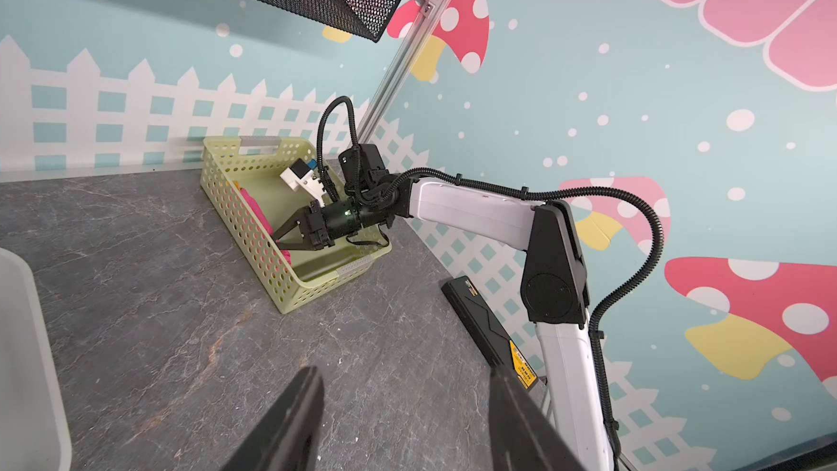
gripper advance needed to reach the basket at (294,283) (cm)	27.9
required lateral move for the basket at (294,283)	left
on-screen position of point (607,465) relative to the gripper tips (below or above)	below
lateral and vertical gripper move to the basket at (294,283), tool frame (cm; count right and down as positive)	(-14.2, 19.4)
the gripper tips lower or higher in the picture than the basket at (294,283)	lower
